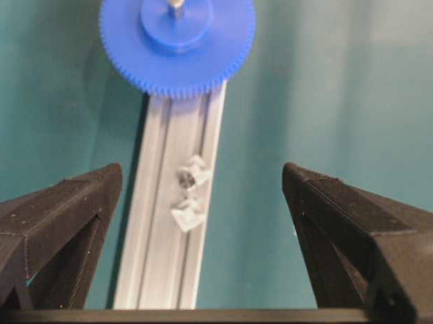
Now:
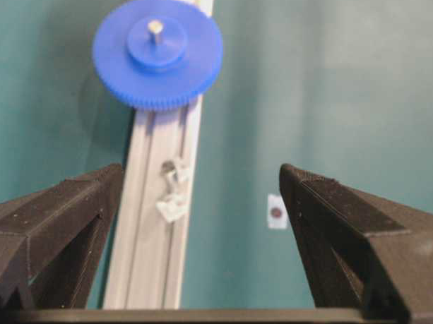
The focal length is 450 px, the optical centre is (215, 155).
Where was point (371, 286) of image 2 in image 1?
on the gripper
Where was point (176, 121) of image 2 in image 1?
[196, 111]
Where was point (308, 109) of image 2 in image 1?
[348, 96]
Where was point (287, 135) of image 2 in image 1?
[322, 129]
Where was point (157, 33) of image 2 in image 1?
[177, 6]
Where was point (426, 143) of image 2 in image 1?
out of view
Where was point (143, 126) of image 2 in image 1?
[157, 115]
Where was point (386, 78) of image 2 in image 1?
out of view
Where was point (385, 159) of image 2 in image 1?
[432, 162]
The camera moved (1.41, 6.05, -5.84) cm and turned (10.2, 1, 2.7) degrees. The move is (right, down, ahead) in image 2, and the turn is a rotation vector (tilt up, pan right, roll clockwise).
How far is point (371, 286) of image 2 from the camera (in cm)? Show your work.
Same point in image 1: it moves with the camera, so can't triangulate
Depth ~ 9.7 cm
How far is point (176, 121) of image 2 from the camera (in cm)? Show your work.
Same point in image 1: (196, 111)
Lens distortion: small
Without the rotation = (196, 111) rotated by (-10.2, -1, -2.7) degrees = (188, 192)
Parallax in y = 192 - 121 = 71 px
Pixels from centre = 192 - 155 = 37 px
Depth = (focal length * move down - pixels from centre * move ahead) / parallax = (450 * 6.05 - 37 * (-5.84)) / 71 = (2722.5 - (-216.08)) / 71 = 2938.58 / 71 = 41.4 cm
